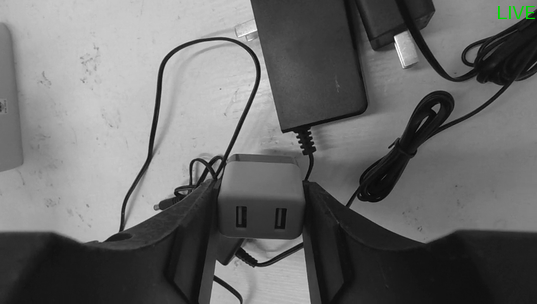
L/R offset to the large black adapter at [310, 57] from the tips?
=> 2.4 centimetres to the right
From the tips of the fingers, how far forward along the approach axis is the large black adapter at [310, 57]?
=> 3.5 centimetres
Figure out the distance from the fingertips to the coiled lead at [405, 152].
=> 7.4 centimetres
